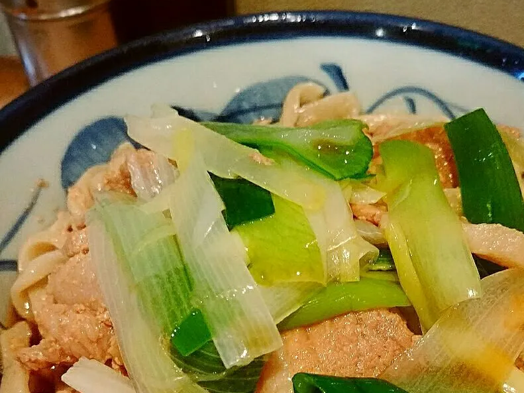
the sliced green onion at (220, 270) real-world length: 2.4 inches.
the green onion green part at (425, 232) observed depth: 12.0 inches.
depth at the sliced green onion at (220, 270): 11.5 inches.
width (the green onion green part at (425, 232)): 0.9 inches.
